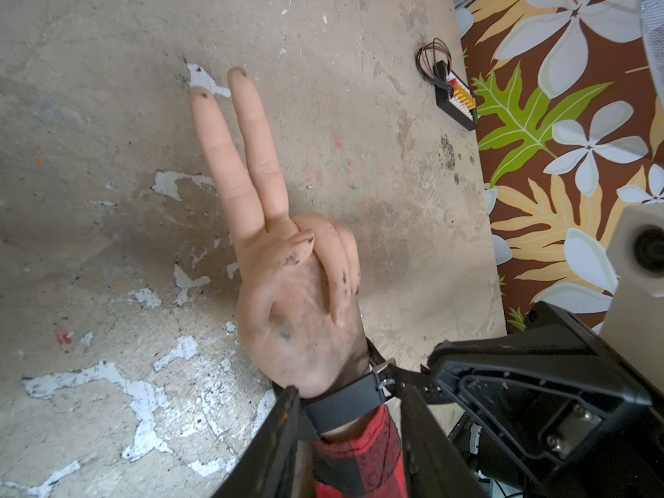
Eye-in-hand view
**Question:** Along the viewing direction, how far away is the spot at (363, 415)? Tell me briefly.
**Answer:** About 6.6 inches.

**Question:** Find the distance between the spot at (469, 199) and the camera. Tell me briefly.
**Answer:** That's 19.8 inches.

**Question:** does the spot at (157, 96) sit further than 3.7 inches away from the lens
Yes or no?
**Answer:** Yes

